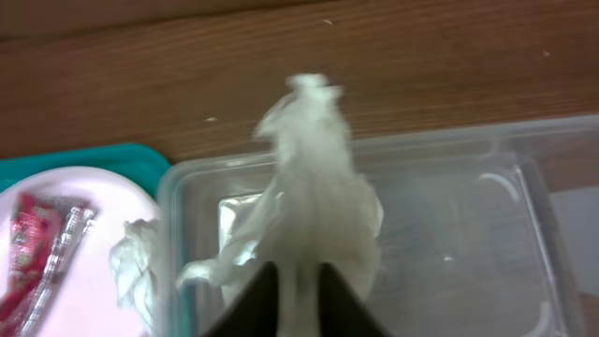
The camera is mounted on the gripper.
Prompt: Lateral offset, tool tip to the plate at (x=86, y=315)?
Response: Left by 18.3 centimeters

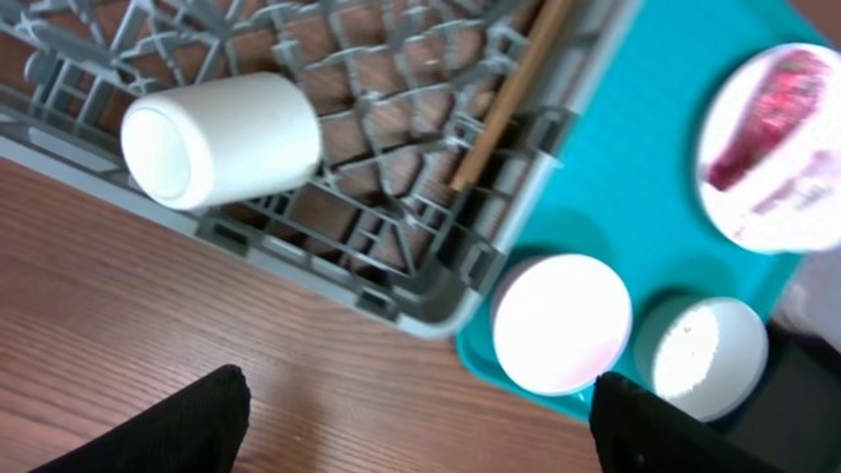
Prompt: Lateral offset, tool tip to the white cup at (x=220, y=137)?
Response: Left by 10.0 centimeters

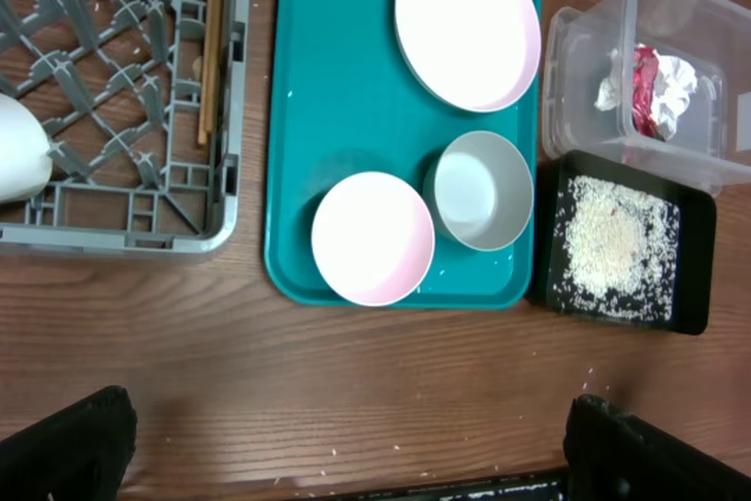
Prompt: Lateral offset, tool tip to the bowl at (x=373, y=227)?
Response: Right by 2.0 centimeters

